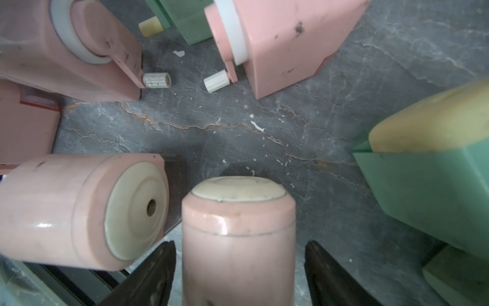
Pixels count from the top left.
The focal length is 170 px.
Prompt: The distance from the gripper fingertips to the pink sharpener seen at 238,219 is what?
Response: approximately 4.4 cm

